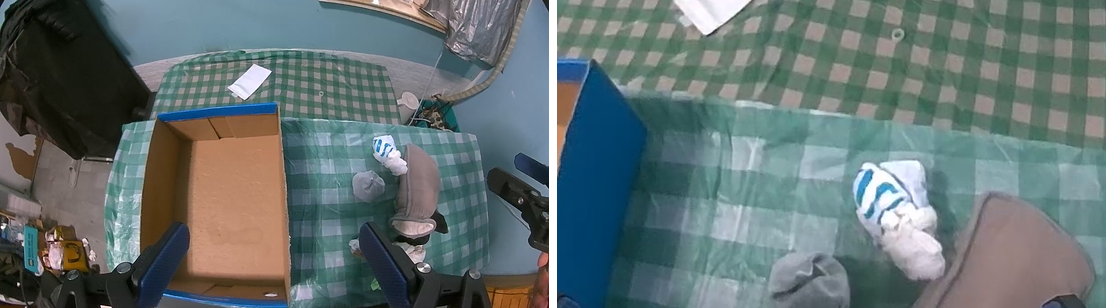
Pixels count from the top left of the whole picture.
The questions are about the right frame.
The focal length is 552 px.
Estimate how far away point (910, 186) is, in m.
0.38
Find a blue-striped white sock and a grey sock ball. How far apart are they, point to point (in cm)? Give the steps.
Blue-striped white sock: pixel (894, 197), depth ≈ 37.1 cm
Grey sock ball: pixel (810, 292), depth ≈ 35.2 cm
Gap in the image plane ≈ 8.3 cm
Depth gap = 37.1 - 35.2 = 1.9 cm
Total distance = sqrt(gap in the image plane^2 + depth gap^2) = sqrt(8.3^2 + 1.9^2) = 8.5 cm
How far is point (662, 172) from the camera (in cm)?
45.4
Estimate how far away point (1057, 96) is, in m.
0.80
